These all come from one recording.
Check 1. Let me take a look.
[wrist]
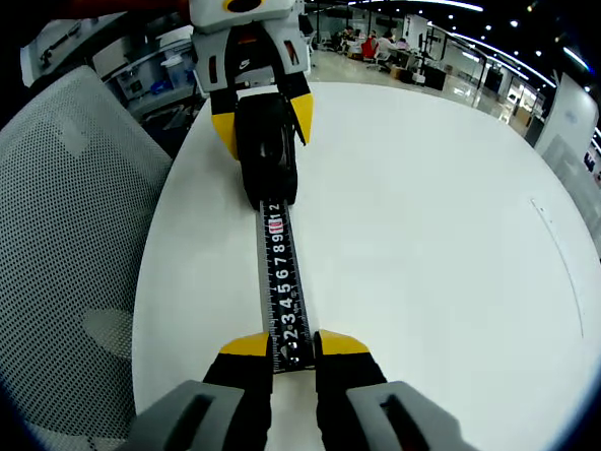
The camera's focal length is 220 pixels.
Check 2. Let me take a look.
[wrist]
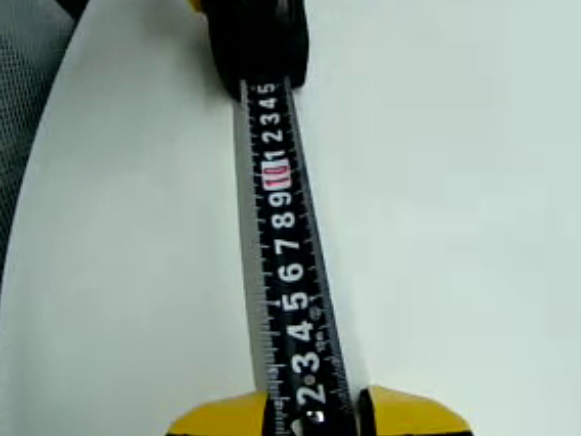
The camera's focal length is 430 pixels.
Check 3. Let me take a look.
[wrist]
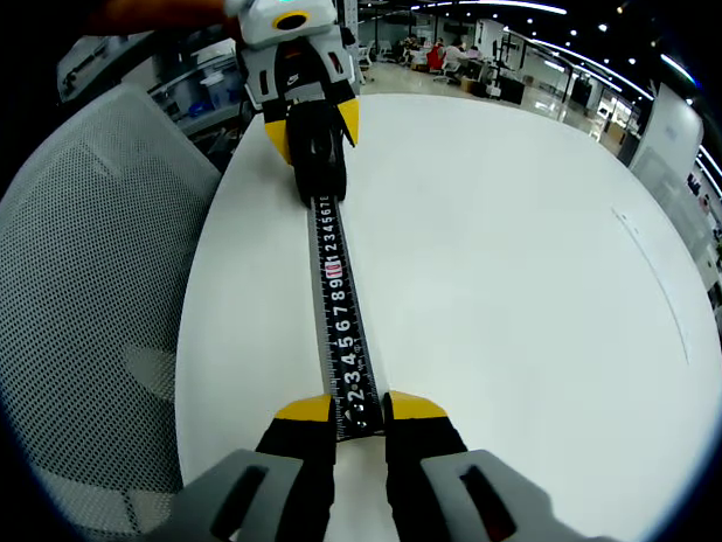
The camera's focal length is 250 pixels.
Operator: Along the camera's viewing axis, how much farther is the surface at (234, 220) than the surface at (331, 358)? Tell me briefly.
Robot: Around 86 millimeters, I think.
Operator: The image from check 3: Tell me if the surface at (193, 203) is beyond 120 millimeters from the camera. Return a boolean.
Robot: True
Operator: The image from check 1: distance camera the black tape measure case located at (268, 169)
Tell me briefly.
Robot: 158 millimeters, roughly.
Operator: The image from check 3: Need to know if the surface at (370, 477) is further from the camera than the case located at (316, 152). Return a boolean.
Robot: False
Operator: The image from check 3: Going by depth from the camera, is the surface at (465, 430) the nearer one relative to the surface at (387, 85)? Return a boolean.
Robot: True
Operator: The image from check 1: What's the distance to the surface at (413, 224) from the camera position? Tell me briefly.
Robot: 177 millimeters, roughly.
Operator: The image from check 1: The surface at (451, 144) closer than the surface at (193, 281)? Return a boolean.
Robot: False
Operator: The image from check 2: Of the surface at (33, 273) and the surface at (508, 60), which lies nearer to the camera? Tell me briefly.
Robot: The surface at (33, 273) is closest.
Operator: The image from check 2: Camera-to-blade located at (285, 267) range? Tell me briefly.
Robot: I'd say 145 millimeters.
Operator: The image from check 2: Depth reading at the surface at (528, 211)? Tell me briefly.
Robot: Approximately 157 millimeters.
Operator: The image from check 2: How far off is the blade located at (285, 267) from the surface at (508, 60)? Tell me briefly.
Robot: About 171 millimeters, straight-line.
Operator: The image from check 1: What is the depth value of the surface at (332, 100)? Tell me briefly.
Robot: Roughly 361 millimeters from the viewpoint.
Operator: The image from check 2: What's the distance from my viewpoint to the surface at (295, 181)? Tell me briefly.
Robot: It's 163 millimeters away.
